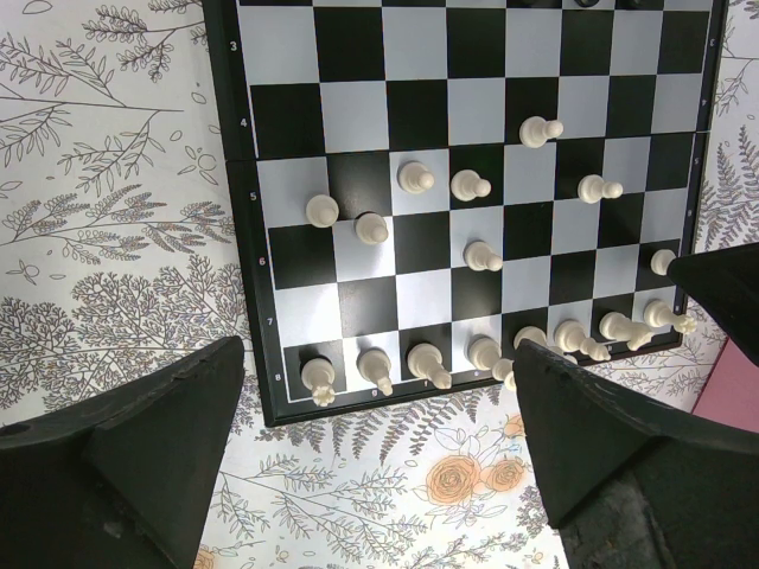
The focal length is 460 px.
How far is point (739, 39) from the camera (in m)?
0.28
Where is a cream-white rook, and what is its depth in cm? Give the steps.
Location: (415, 177)
Endpoints: (401, 187), (428, 169)
Span in pixels = √((428 - 401)² + (187 - 169)²) = 32 px
Physical span ≈ 1.6 cm
Distance from the camera = focal length · physical span / span in pixels = 460 · 1.6 / 32 = 23.0 cm
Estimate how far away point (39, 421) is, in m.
0.08
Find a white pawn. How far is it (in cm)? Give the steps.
Location: (536, 129)
Endpoints: (520, 132), (562, 132)
Span in pixels = 562 - 520 = 42 px
Physical span ≈ 2.2 cm
Distance from the camera = focal length · physical span / span in pixels = 460 · 2.2 / 42 = 24.1 cm
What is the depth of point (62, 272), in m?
0.22
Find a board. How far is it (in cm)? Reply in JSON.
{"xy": [338, 91], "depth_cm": 21.6}
